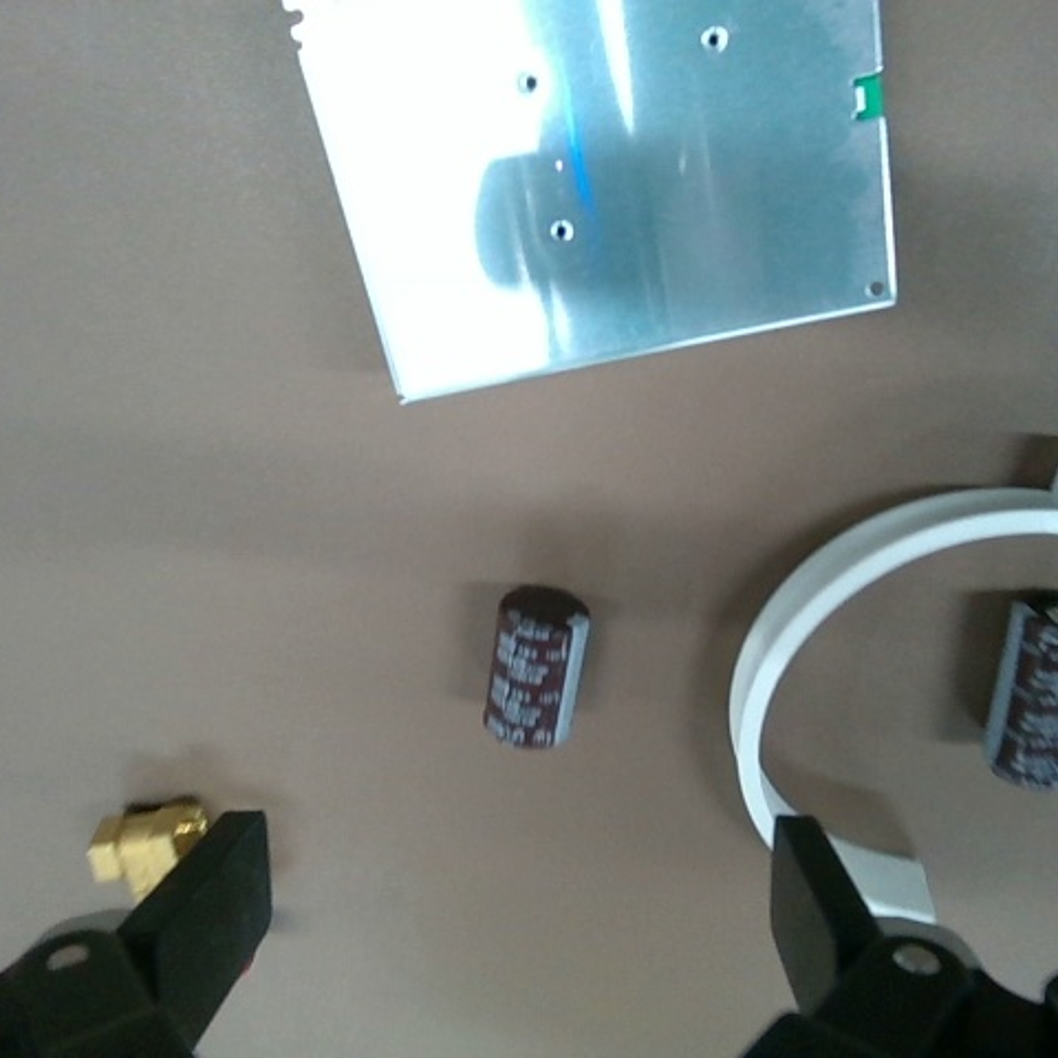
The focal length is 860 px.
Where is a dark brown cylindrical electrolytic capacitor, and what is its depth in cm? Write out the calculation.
Position in the image: (545, 622)
Edges: (527, 745), (547, 587)
Size in pixels = √((547 - 527)² + (745 - 587)²) = 159 px
True size ≈ 5.2 cm
Distance from the camera = focal length × true size / size in pixels = 860 × 5.2 / 159 = 28.1 cm
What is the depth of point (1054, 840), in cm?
32.8
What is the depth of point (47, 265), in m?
0.252
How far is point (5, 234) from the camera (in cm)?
24.9
